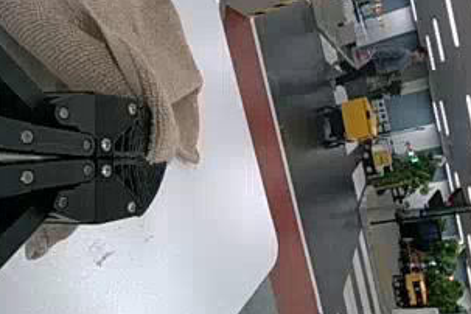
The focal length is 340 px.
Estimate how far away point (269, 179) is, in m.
2.746
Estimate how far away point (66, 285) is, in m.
0.228
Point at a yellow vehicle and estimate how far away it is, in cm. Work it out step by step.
Location: (350, 120)
Endpoints: (345, 102), (352, 141)
Apparent size = sqrt((352 - 345)^2 + (141 - 102)^2) = 40 px
Physical size: about 54.2 cm
Distance from the camera = focal length * physical size / apparent size = 340 * 54.2 / 40 = 460.7 cm
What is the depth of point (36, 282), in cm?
21.2
